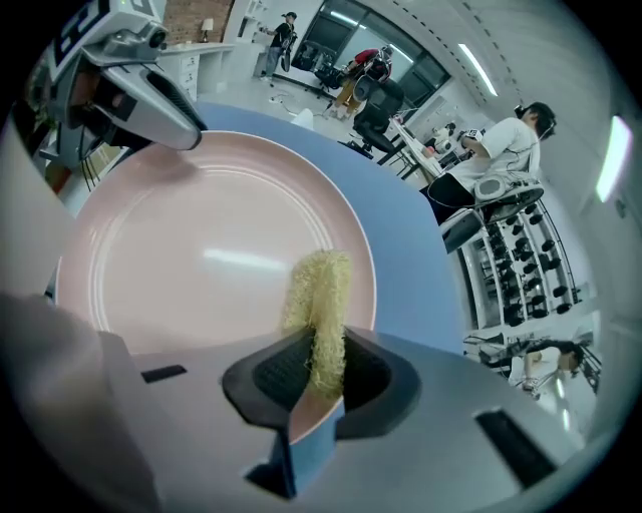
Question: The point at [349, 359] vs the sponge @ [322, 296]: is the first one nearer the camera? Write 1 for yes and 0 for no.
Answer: 1

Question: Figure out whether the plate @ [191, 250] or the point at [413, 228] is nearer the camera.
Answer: plate @ [191, 250]

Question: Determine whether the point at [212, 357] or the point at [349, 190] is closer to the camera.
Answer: point at [212, 357]

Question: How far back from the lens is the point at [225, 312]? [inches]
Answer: 3.6

